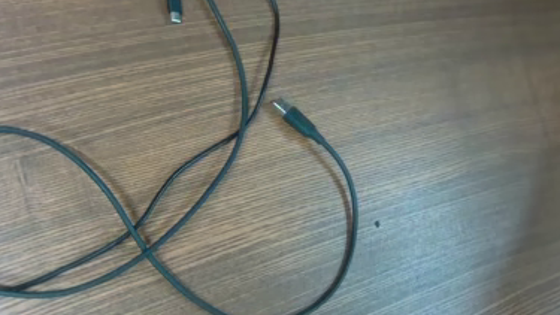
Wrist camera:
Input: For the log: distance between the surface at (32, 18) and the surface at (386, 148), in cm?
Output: 28.8
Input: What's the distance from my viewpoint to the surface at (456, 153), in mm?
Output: 448
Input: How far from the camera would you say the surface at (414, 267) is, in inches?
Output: 15.7
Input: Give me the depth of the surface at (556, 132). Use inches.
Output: 19.9
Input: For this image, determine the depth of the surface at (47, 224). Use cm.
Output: 30.7
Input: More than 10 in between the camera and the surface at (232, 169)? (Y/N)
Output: Y
